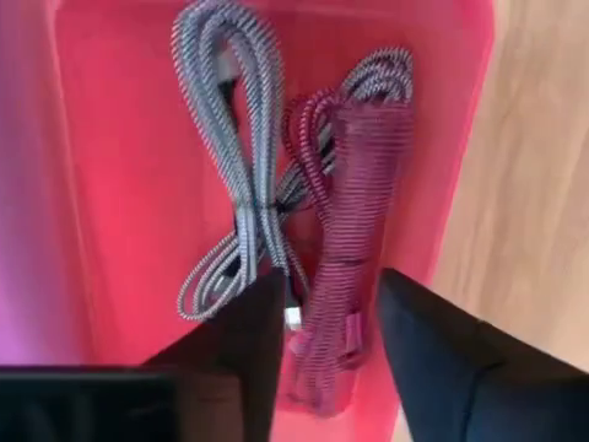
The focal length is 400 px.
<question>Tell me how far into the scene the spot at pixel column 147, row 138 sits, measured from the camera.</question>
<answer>20 cm</answer>
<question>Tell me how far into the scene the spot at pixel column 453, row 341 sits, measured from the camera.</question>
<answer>7 cm</answer>
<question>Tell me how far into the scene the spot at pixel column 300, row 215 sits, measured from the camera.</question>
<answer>18 cm</answer>
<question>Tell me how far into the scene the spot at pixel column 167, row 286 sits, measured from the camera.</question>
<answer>23 cm</answer>
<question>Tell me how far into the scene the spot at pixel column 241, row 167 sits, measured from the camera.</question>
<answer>18 cm</answer>
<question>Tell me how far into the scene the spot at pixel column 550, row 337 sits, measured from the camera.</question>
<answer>21 cm</answer>
